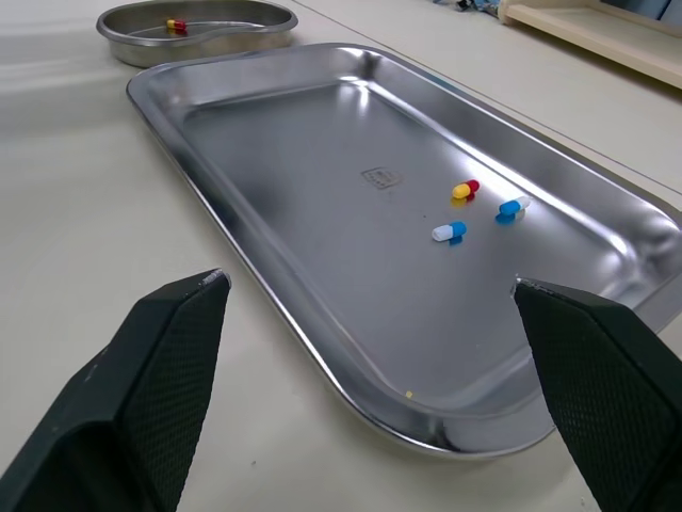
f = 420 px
Q1. Of the red-yellow capsule at <176, 24> and the spot at pixel <620, 294>, which one is farther from the camera?
A1. The red-yellow capsule at <176, 24>

Q2. What's the distance between the red-yellow capsule at <176, 24> and the spot at pixel <195, 120>? Roughly is fine.
A2. About 183 mm

Q3. What's the range from the camera to the spot at pixel <382, 174>? Roughly is fine.
A3. About 255 mm

Q4. I'd like the distance from the camera to the spot at pixel <524, 243>. Roughly is fine.
A4. About 221 mm

